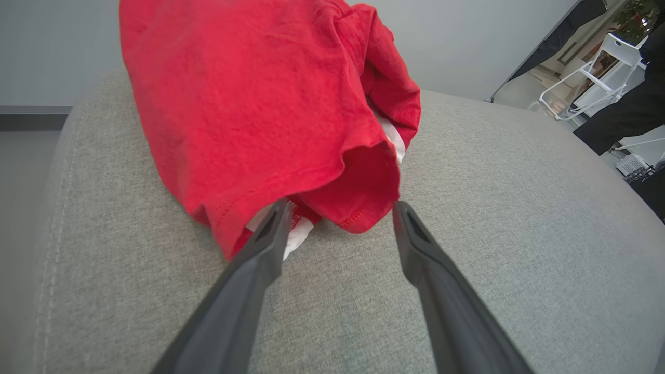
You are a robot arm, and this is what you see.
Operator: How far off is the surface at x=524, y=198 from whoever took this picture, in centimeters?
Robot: 30.4 centimeters
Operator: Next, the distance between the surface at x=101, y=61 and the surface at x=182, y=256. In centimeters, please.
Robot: 52.9 centimeters
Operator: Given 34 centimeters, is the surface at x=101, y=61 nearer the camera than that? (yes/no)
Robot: no
